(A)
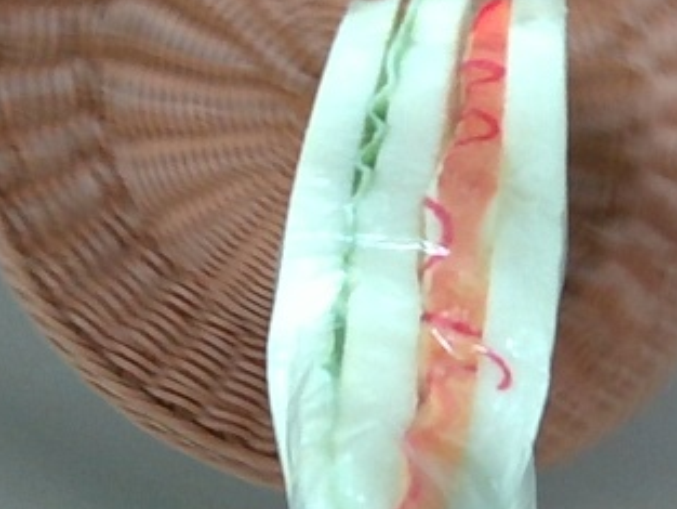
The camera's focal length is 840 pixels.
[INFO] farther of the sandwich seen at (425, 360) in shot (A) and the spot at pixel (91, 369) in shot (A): The spot at pixel (91, 369) in shot (A).
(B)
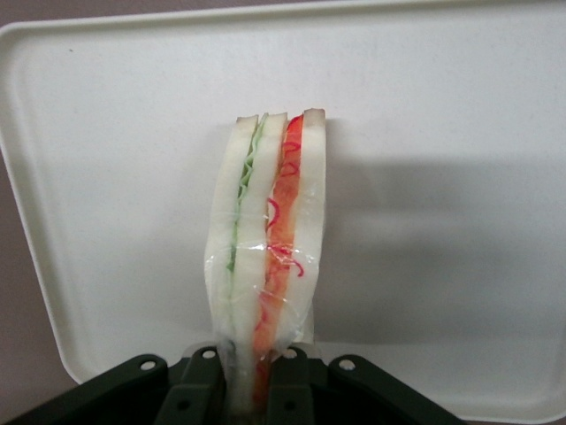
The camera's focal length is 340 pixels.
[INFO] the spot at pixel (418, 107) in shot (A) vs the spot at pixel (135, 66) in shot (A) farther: The spot at pixel (135, 66) in shot (A).
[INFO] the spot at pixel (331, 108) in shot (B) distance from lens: 19.8 centimetres.
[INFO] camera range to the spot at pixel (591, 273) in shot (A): 31.1 centimetres.
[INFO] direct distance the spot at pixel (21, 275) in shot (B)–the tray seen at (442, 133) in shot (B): 31.4 centimetres.
